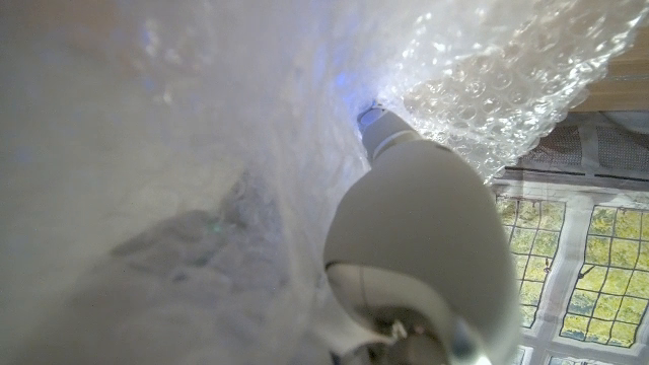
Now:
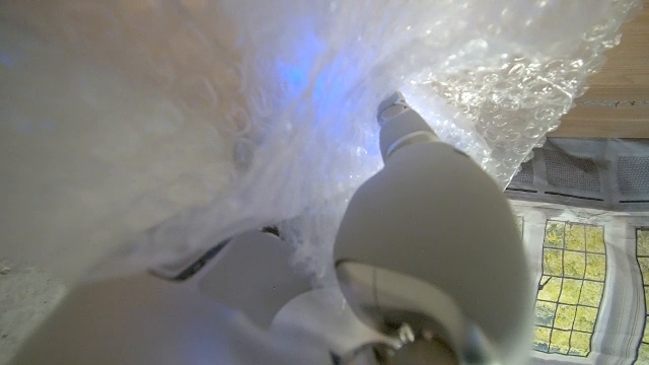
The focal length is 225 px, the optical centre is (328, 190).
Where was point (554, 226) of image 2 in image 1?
[603, 212]
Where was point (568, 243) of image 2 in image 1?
[619, 231]
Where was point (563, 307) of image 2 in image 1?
[606, 297]
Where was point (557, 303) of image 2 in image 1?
[599, 293]
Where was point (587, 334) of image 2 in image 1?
[632, 325]
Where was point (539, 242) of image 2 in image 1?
[583, 229]
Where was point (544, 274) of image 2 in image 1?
[586, 262]
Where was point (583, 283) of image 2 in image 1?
[633, 273]
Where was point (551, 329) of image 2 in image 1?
[589, 318]
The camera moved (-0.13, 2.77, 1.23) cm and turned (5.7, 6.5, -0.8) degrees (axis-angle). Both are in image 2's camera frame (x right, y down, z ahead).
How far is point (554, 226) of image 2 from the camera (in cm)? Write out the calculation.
In image 1: (603, 212)
Lens distortion: small
With the camera's turn undone = (603, 212) rotated by (-5.7, -6.5, 0.8) degrees = (550, 234)
Disparity in y = 234 − 226 = 8 px, too small to triangulate
Depth by eye ≈ 61.0 cm
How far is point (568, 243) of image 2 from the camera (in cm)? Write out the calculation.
In image 1: (619, 231)
Lens distortion: small
With the camera's turn undone = (619, 231) rotated by (-5.7, -6.5, 0.8) degrees = (564, 251)
Disparity in y = 251 − 243 = 8 px, too small to triangulate
Depth by eye ≈ 60.9 cm
